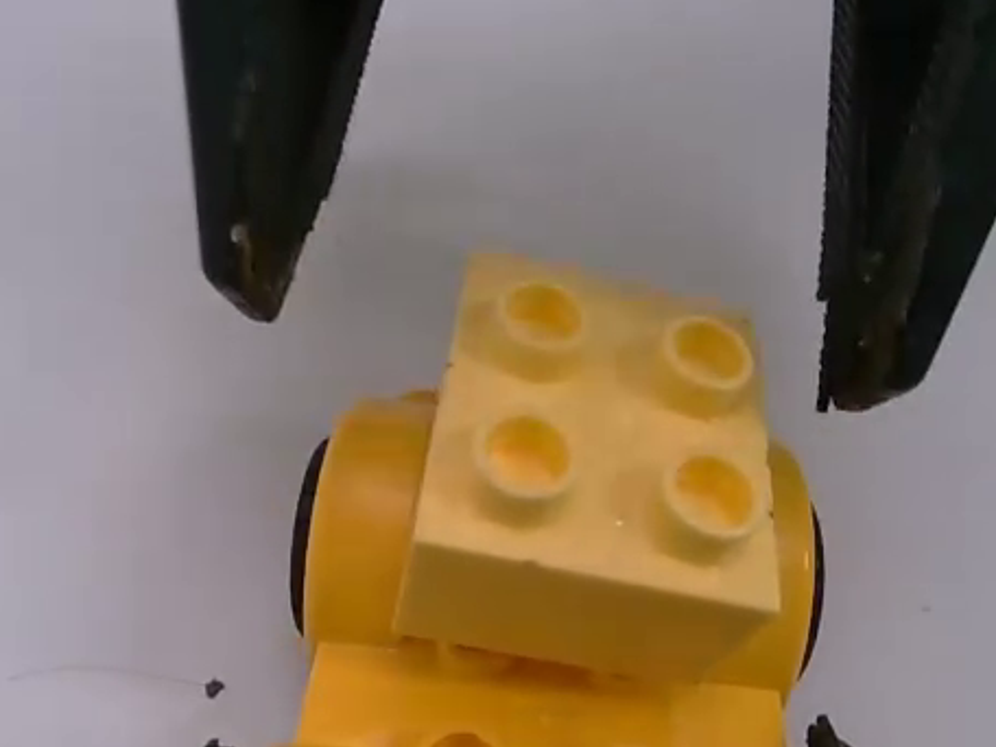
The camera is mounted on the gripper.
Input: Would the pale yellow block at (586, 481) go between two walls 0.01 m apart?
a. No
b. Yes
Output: a.
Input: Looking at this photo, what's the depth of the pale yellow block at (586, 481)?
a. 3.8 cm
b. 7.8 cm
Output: b.
